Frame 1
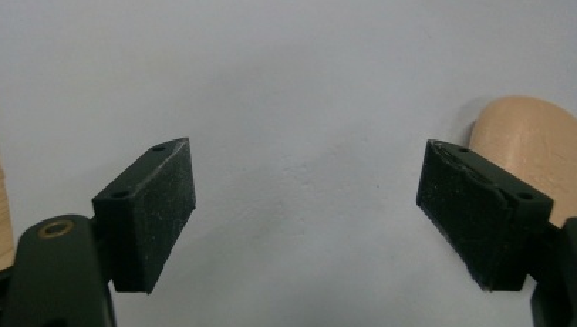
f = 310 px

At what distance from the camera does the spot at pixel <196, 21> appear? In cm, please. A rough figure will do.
19
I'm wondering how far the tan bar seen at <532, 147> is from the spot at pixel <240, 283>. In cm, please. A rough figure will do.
15
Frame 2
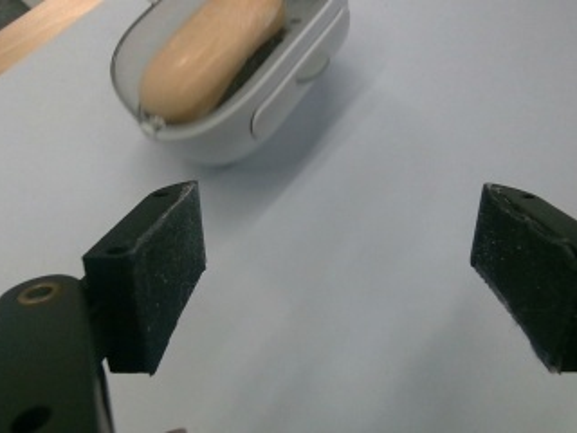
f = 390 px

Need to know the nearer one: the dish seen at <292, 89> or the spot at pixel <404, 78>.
dish seen at <292, 89>
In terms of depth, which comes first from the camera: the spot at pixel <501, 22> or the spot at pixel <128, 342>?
spot at pixel <128, 342>
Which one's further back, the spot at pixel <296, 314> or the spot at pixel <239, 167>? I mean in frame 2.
spot at pixel <239, 167>
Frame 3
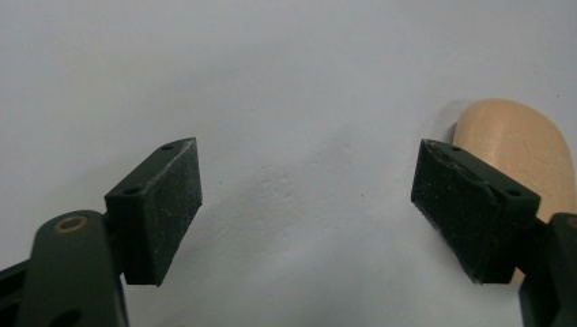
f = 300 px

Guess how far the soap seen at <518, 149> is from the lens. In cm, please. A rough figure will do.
13
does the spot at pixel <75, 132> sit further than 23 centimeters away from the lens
No
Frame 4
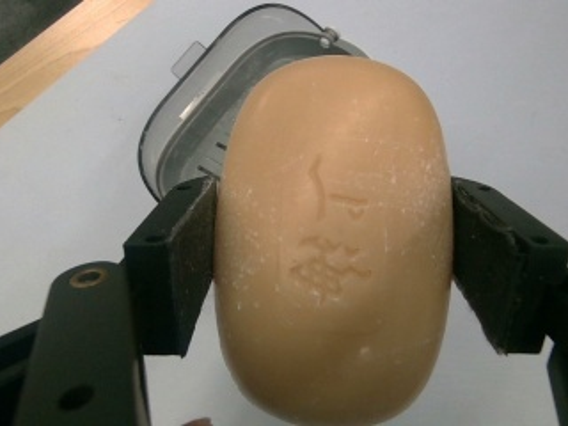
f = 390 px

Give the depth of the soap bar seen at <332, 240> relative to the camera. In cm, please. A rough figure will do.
7
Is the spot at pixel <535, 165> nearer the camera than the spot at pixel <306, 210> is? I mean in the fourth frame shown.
No
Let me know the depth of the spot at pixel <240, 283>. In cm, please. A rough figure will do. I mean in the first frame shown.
13
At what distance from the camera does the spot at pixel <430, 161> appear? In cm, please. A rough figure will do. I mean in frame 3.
9
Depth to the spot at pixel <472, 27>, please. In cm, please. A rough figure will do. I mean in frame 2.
25
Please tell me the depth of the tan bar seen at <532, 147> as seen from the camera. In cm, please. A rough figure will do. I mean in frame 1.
14
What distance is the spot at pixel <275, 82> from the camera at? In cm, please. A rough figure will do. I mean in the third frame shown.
16
